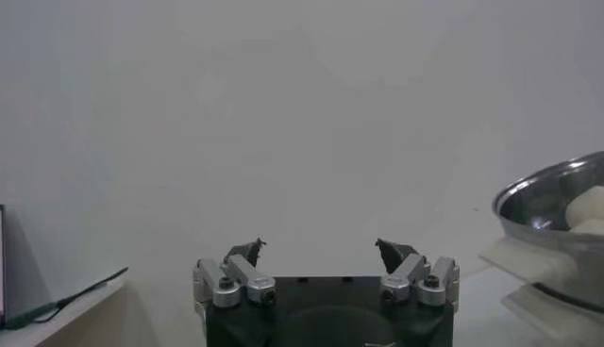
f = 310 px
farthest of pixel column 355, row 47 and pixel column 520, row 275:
pixel column 355, row 47
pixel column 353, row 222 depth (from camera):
65.8 cm
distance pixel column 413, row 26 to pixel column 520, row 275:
51.0 cm
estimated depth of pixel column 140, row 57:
62.2 cm
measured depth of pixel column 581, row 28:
62.1 cm
